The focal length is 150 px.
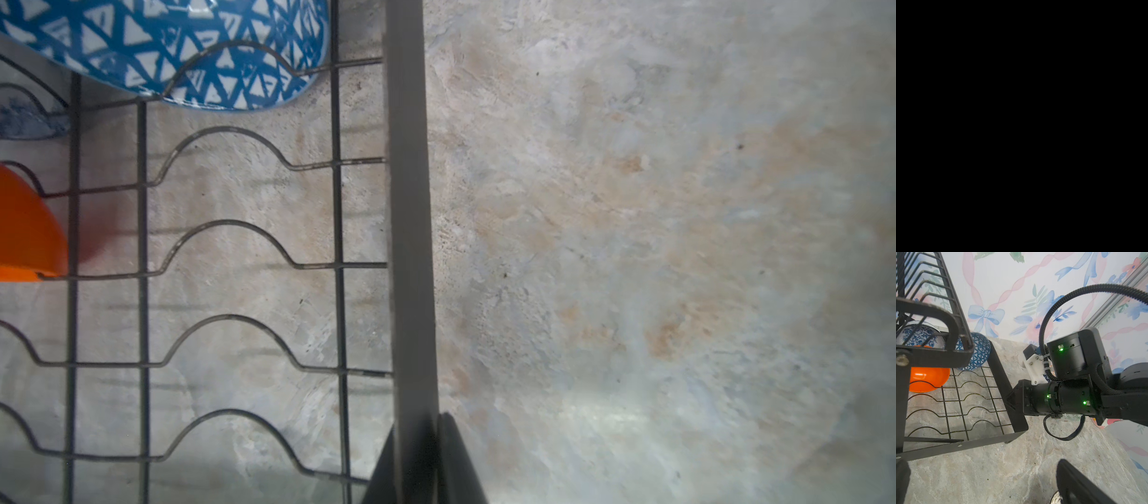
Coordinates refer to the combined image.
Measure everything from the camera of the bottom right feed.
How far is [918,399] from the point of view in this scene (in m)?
0.296

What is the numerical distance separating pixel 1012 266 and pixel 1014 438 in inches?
18.76

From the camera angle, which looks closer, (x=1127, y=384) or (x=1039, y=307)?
(x=1127, y=384)

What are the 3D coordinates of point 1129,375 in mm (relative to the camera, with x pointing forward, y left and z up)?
(251, -140, 3)

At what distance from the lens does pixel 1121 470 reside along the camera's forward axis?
0.565 meters

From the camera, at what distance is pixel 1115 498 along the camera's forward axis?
47.6 cm

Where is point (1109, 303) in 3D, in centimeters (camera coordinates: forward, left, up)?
(77.2, -35.8, 29.7)

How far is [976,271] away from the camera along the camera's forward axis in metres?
0.442

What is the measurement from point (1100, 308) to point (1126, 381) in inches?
26.00

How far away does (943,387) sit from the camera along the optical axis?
34.9 centimetres

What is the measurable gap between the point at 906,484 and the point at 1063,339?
244 millimetres

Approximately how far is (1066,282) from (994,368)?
0.419 m

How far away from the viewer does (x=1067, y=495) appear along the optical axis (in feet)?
0.296

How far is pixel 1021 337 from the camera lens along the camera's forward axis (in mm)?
724

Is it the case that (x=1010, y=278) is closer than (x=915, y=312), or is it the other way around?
(x=915, y=312)

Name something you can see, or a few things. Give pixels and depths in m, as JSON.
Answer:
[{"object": "dish rack", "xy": [934, 451], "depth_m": 0.240}]

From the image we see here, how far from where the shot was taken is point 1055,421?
0.527 metres

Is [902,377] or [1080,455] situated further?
[1080,455]
